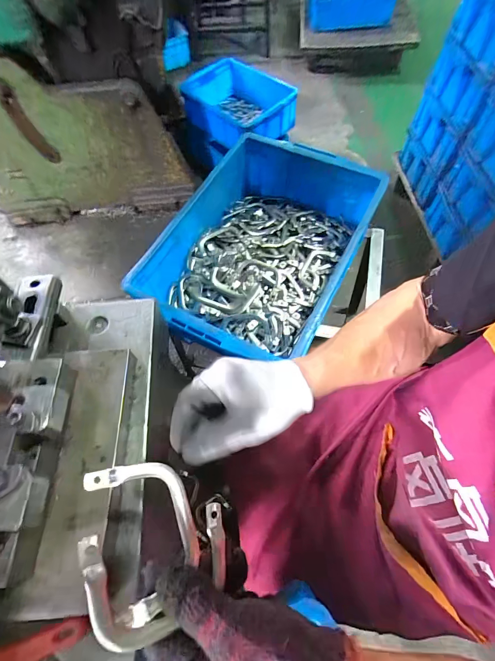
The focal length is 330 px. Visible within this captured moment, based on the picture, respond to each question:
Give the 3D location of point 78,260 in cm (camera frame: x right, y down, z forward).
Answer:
(-85.1, -35.2, 164.9)

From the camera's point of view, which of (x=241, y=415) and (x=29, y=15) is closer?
(x=241, y=415)

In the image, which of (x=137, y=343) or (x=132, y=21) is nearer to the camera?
(x=137, y=343)

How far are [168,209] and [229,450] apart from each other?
5.382 ft

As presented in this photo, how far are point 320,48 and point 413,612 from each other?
2.16 metres

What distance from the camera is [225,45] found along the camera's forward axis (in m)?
2.08

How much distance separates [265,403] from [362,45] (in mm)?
2044

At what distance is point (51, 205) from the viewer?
1588 mm

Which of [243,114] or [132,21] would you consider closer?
[132,21]

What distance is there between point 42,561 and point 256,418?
0.843ft

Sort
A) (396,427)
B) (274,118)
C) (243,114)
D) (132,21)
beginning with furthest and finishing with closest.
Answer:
1. (243,114)
2. (274,118)
3. (132,21)
4. (396,427)

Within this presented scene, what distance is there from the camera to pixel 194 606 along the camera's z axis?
0.22m

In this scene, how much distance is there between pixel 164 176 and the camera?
1519 millimetres

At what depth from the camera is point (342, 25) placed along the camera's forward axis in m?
1.56

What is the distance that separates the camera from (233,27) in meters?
1.96

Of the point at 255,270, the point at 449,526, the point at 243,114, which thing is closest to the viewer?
the point at 449,526

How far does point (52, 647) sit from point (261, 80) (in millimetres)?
1979

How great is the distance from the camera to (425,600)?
0.41 metres

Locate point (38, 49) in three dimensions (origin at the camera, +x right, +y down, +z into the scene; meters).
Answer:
(-0.701, -0.940, 1.100)

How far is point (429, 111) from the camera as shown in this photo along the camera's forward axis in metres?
1.19

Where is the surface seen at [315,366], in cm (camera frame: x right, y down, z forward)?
(6.4, 3.4, 30.7)

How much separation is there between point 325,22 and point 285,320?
1.68 m

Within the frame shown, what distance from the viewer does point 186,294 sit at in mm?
722
